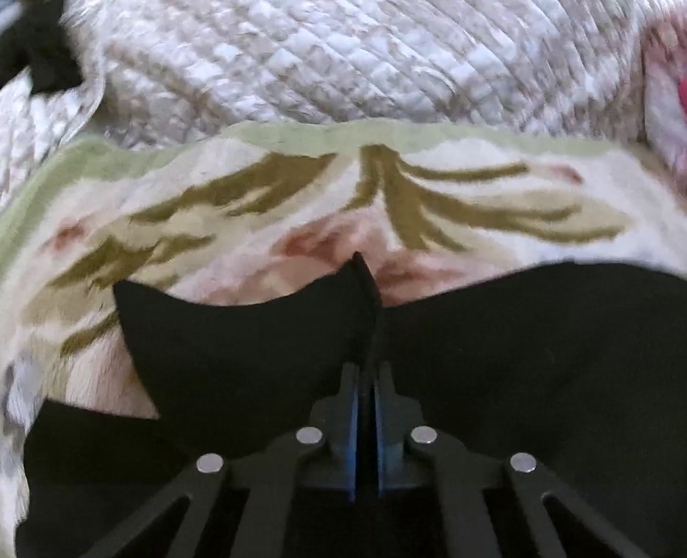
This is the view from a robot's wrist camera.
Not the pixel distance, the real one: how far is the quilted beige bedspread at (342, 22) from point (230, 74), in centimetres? 14.3
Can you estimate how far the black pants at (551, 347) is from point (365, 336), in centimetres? 9.3
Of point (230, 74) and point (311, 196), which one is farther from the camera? point (230, 74)
